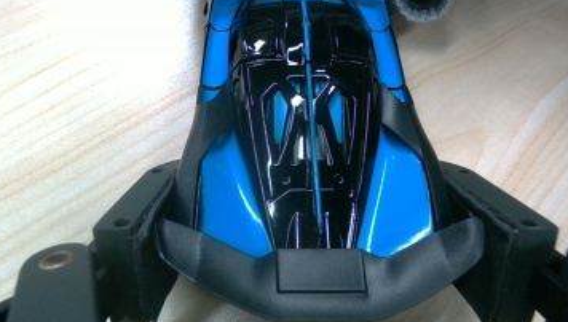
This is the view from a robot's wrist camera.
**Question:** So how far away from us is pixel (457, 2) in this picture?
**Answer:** 17 cm

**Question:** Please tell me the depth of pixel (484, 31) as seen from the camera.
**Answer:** 16 cm

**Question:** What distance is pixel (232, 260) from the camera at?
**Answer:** 6 cm

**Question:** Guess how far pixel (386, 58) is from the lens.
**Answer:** 10 cm

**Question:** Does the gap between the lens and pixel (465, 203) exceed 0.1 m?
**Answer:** no

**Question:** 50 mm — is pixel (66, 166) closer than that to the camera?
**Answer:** no

